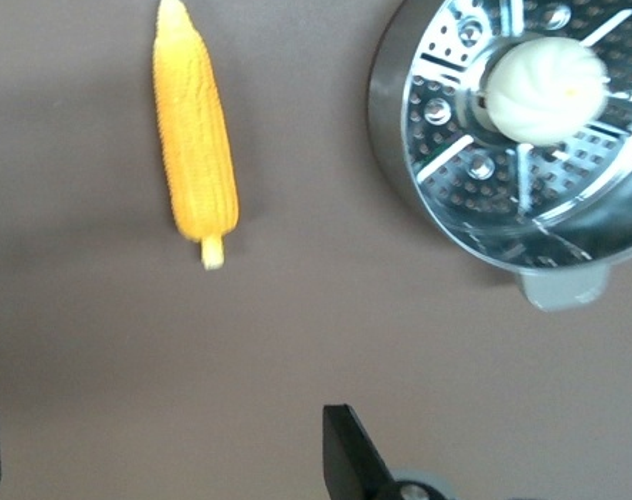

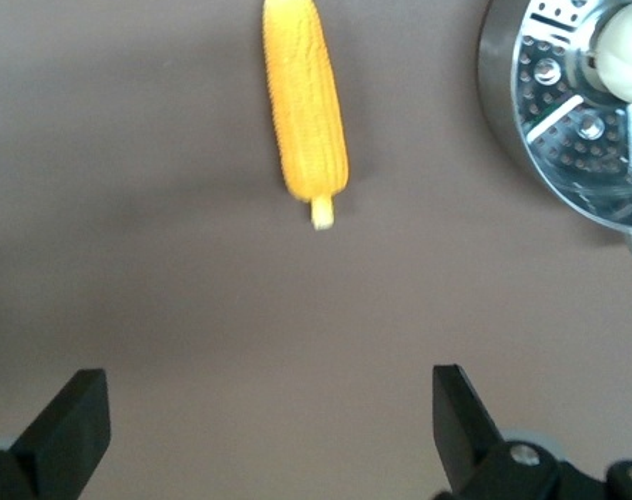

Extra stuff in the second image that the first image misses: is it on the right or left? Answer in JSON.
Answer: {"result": "left"}
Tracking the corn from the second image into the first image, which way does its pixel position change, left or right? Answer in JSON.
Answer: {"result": "left"}
